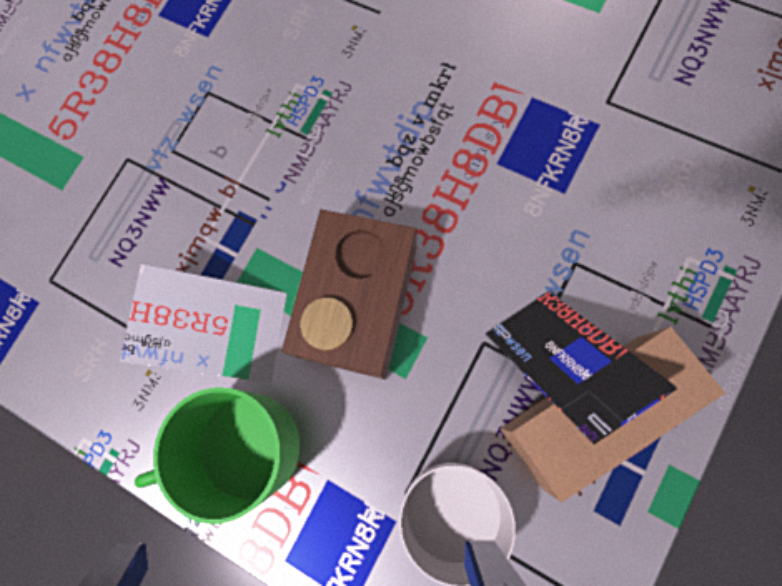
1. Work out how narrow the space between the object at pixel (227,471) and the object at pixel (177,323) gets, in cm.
roughly 1.0 cm
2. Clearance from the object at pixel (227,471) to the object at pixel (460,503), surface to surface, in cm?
roughly 8.7 cm
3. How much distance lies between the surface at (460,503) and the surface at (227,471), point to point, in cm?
roughly 18.8 cm
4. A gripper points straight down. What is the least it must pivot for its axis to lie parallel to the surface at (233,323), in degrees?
roughly 62 degrees
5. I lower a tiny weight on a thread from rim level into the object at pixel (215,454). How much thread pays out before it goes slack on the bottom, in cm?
roughly 7.2 cm
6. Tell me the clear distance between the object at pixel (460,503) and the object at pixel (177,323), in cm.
roughly 14.0 cm
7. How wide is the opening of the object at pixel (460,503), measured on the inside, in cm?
roughly 7.6 cm
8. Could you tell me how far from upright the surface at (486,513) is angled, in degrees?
roughly 90 degrees
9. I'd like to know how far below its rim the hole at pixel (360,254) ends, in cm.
roughly 0.9 cm
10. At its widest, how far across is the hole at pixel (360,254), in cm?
roughly 3.9 cm
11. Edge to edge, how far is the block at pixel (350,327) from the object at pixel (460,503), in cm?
roughly 7.4 cm
